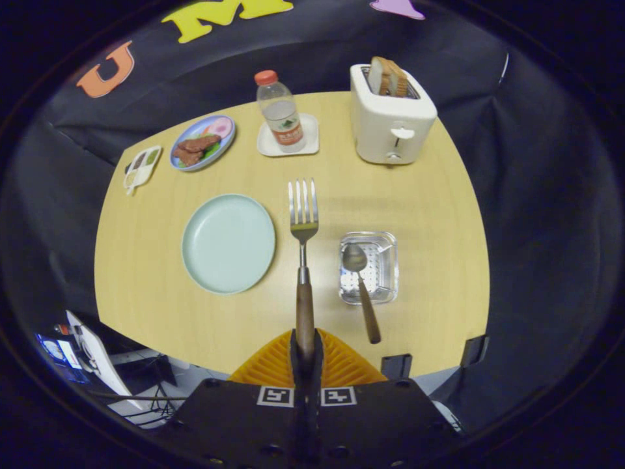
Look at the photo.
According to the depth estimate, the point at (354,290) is 30.5 centimeters from the camera.
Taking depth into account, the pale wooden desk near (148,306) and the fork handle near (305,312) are 49.2 centimeters apart.
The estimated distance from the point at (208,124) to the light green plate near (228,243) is 42.8 centimeters.
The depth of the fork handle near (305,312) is 12.5 centimeters.
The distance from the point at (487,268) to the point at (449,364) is 22.7 centimeters.
